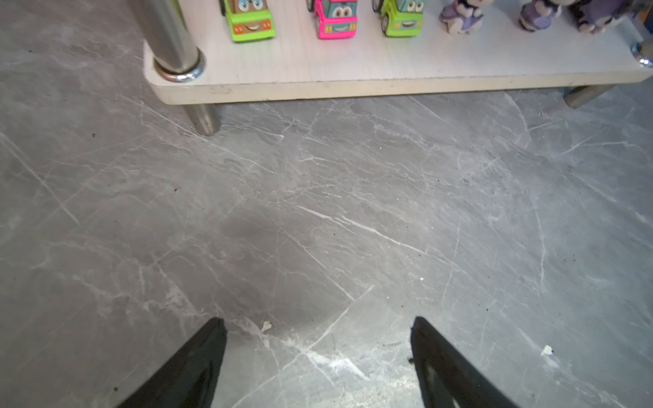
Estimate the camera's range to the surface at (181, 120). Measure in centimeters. ~20.7 centimeters.
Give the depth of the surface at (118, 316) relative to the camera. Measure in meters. ~0.159 meters.
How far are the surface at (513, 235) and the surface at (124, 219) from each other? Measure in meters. ~0.353 meters.
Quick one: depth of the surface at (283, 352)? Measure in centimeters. ~16.9 centimeters.
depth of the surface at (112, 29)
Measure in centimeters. ~22.1 centimeters.
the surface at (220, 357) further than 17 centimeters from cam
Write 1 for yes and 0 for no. 0
